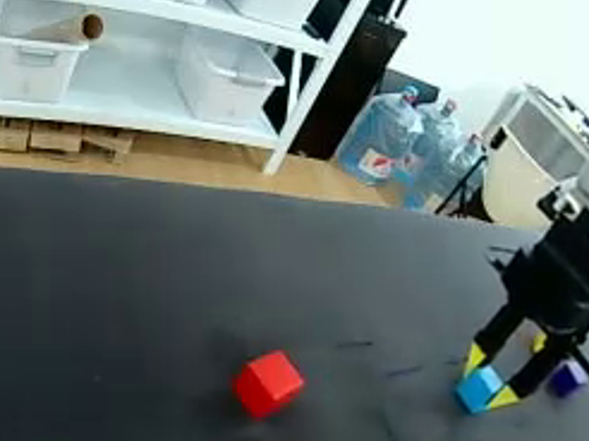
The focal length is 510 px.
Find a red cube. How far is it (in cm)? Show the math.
Pixel: (266, 382)
Opposite edges: (242, 400), (294, 365)
Span in the image = √((294 - 242)² + (400 - 365)²) = 63 px
Physical span ≈ 4.1 cm
Depth = focal length × physical span / span in the image = 510 × 4.1 / 63 = 33.2 cm
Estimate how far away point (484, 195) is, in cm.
178.5
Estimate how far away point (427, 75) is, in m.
2.379
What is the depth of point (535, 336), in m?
0.554
